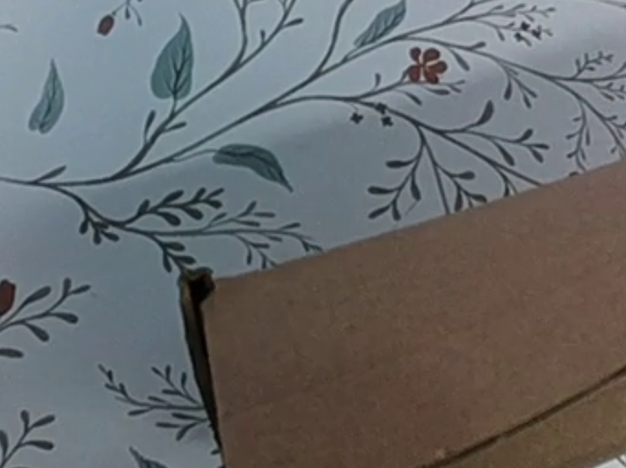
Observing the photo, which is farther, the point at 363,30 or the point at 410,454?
the point at 363,30

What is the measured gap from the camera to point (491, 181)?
0.690 feet

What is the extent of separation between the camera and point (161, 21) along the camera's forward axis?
0.674 feet

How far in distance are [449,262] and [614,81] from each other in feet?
0.549

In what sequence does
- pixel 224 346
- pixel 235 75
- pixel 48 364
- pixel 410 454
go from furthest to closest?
1. pixel 235 75
2. pixel 48 364
3. pixel 224 346
4. pixel 410 454

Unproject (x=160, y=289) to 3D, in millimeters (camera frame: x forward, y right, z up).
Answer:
(189, -47, -18)

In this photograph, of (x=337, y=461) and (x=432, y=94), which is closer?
(x=337, y=461)

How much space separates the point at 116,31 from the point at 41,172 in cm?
5.7

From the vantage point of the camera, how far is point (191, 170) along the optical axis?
0.197 m

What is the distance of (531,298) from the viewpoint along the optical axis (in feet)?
0.308

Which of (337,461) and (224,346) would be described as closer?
(337,461)

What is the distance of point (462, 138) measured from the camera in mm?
212

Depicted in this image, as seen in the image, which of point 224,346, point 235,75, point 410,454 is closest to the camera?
point 410,454

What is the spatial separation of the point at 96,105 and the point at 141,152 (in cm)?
2.4

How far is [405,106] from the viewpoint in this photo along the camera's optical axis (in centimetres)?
21.1

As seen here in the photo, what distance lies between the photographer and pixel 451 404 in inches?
3.07

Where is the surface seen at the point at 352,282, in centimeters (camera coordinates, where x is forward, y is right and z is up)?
(10.4, 0.7, -0.8)

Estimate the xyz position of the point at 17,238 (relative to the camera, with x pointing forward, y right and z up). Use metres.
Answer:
(0.185, -0.095, -0.003)

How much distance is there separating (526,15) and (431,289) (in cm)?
17.0

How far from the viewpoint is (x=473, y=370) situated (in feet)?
0.270

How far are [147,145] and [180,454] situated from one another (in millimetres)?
99

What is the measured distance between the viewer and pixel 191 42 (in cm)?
20.5

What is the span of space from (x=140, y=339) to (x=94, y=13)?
0.115m
